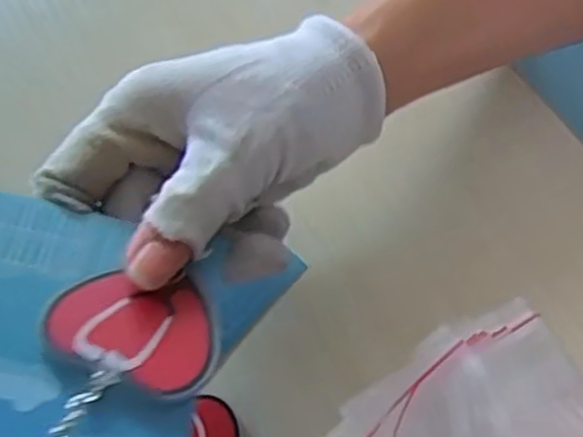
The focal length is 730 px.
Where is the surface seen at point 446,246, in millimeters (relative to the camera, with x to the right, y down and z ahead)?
(70, 12, 324)

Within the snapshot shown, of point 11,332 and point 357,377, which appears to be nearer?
point 11,332

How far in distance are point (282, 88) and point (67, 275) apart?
0.09 metres

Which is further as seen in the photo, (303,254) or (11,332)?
(303,254)

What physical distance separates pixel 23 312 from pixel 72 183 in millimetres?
48

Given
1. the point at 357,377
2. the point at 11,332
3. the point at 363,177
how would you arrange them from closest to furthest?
the point at 11,332, the point at 357,377, the point at 363,177

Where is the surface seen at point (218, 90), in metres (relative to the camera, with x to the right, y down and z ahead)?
(-0.024, -0.043, 0.258)

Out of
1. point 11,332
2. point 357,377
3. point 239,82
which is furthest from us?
point 357,377

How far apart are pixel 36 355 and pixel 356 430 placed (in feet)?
0.40

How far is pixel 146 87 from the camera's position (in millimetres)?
261

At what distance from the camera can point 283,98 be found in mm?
258

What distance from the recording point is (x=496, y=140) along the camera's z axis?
1.133ft

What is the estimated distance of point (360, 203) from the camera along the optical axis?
333 mm

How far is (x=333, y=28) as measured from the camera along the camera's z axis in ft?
0.90

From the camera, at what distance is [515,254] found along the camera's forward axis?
1.041 feet

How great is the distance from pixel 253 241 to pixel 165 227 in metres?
0.03

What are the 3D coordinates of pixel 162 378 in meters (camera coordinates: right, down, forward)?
(-0.038, 0.048, 0.224)

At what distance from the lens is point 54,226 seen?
25.6cm

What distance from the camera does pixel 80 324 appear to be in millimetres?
232

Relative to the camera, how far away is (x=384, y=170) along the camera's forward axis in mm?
337

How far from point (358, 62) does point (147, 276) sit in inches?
4.20

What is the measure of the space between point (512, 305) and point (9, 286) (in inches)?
7.54

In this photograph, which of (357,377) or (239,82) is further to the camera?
(357,377)
